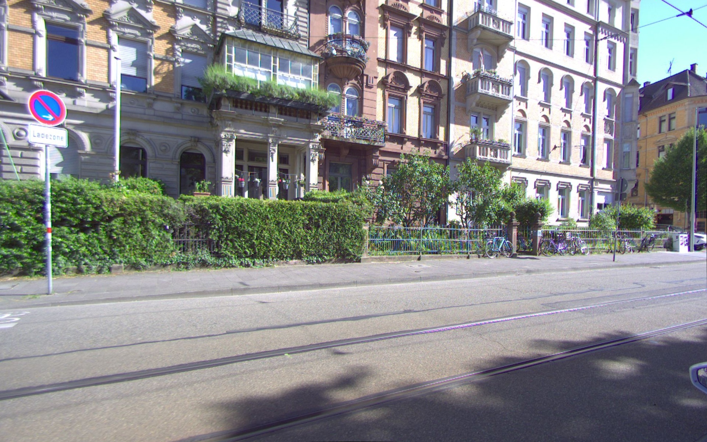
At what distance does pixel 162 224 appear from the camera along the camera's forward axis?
372 inches

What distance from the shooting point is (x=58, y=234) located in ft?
27.2

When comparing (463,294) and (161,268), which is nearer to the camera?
(463,294)

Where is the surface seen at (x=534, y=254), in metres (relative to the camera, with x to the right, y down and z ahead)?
(7.83, 1.29, 15.93)

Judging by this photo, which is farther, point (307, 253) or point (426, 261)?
point (426, 261)

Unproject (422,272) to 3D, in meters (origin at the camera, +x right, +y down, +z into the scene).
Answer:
(1.95, 1.37, 10.63)

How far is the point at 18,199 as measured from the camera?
8.03 m

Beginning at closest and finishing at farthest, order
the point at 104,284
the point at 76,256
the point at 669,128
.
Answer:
the point at 104,284 → the point at 76,256 → the point at 669,128

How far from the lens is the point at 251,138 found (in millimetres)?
14422

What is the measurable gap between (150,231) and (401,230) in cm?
913

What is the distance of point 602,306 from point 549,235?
1114cm

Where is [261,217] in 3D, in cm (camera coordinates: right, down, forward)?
(-274, -18, 1053)

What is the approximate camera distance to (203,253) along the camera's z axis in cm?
1000

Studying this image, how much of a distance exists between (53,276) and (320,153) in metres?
11.1

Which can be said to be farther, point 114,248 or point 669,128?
point 669,128

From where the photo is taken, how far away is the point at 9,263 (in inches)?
314

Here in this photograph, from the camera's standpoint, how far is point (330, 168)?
18.8 meters

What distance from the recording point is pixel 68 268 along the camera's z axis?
8488 mm

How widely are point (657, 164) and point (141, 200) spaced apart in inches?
1559

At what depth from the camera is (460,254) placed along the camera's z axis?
14.3 metres

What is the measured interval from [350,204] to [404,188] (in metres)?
5.12

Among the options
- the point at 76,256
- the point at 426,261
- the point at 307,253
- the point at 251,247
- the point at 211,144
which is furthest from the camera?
the point at 211,144

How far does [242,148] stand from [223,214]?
22.3 ft
